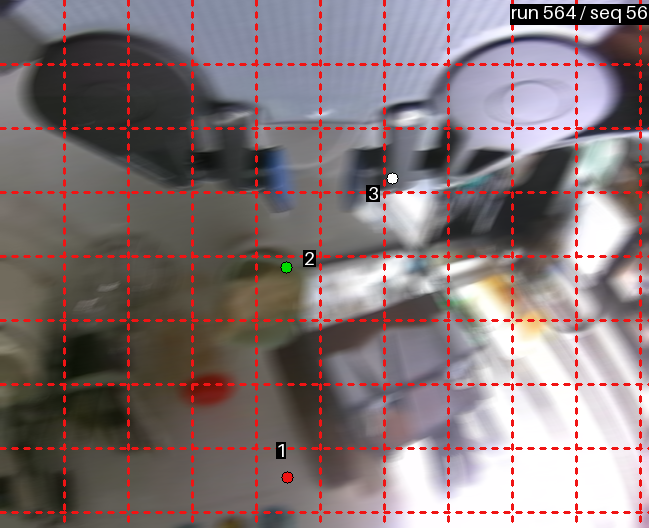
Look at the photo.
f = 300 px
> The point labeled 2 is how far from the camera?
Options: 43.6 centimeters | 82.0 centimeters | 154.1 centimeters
43.6 centimeters
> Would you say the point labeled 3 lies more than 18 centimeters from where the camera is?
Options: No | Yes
No
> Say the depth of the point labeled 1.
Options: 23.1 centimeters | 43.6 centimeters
43.6 centimeters
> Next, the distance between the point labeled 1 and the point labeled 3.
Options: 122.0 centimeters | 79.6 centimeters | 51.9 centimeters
51.9 centimeters
